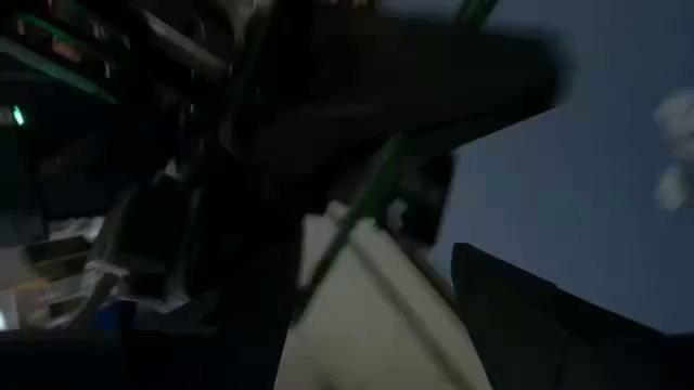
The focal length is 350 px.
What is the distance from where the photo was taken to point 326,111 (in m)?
0.106

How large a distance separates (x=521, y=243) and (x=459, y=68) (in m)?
0.423

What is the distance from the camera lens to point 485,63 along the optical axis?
8.3 cm

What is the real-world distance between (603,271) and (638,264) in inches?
1.30

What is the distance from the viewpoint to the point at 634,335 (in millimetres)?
49

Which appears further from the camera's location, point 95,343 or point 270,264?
point 270,264

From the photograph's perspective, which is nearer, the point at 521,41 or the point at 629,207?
the point at 521,41

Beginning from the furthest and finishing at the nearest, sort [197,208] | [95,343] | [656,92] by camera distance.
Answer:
1. [656,92]
2. [197,208]
3. [95,343]

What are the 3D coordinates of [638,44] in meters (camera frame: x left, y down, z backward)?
(-0.272, -0.144, -0.327)

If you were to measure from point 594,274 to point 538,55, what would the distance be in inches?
15.96

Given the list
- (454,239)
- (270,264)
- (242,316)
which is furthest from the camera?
(454,239)

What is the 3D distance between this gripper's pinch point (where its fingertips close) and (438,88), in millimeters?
53

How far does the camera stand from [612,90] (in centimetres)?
34.8

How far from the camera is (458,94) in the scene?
3.56 inches

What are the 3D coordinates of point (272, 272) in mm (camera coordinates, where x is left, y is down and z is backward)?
(18, 18, -84)

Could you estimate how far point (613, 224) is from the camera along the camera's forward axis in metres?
0.368

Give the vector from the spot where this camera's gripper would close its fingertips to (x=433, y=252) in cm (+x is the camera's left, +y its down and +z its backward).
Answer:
(-12.6, 6.9, -45.8)

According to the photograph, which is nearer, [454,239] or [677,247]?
[677,247]

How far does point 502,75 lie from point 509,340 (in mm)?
61

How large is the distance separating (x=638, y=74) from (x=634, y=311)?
9.53 inches

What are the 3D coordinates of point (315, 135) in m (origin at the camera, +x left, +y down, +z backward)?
(0.011, -0.021, -0.117)

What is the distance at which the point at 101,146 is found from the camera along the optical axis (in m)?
0.157

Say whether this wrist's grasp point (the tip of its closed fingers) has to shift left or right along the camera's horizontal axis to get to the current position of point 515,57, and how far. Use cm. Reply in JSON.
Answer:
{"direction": "right", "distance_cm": 2.8}

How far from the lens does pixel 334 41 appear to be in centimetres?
10.5

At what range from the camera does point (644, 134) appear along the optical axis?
1.098ft

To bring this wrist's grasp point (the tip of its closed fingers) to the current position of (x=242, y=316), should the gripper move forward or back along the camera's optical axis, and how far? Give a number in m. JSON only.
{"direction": "back", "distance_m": 0.045}

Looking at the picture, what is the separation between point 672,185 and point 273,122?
1.283ft
